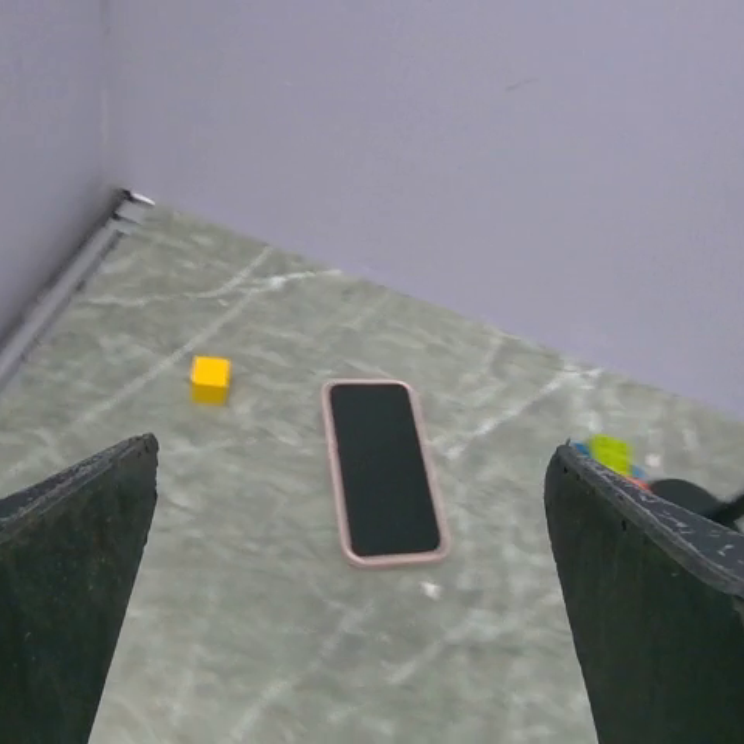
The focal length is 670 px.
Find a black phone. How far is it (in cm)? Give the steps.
Pixel: (385, 487)
Endpoints: (331, 478), (430, 464)
Apparent span = √((430 − 331)² + (478 − 464)²) = 100 px
Real span ≈ 7.8 cm
Distance = focal length × real span ÷ apparent span = 670 × 7.8 ÷ 100 = 52.3 cm
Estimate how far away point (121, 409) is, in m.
0.481
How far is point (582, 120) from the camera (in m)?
0.476
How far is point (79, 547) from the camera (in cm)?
11.1
